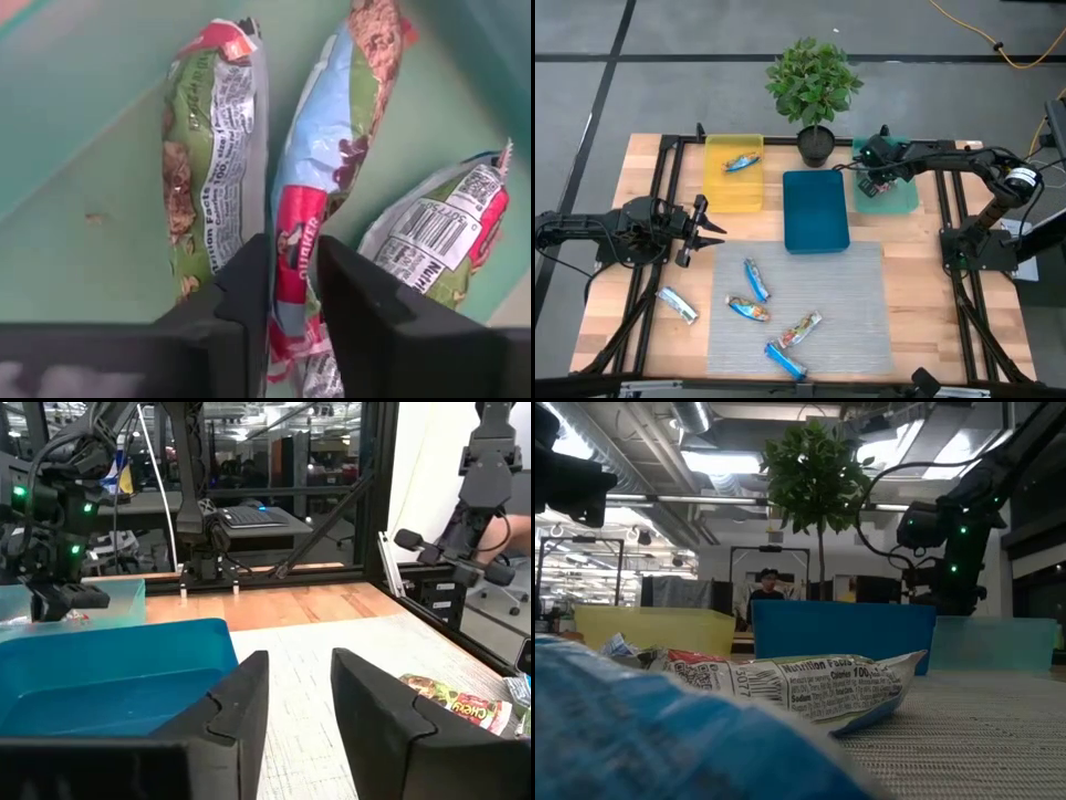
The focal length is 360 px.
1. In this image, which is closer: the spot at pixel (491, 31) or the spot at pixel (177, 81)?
spot at pixel (177, 81)
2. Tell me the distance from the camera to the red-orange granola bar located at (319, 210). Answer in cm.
9.5
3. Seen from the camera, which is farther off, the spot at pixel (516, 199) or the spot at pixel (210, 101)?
spot at pixel (516, 199)
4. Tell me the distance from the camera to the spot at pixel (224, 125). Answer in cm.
9.8
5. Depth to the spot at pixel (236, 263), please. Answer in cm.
8.3
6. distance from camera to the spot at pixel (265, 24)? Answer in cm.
13.2
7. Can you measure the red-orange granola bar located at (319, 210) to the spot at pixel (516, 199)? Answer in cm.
12.3
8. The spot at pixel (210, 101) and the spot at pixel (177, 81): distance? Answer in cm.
1.1
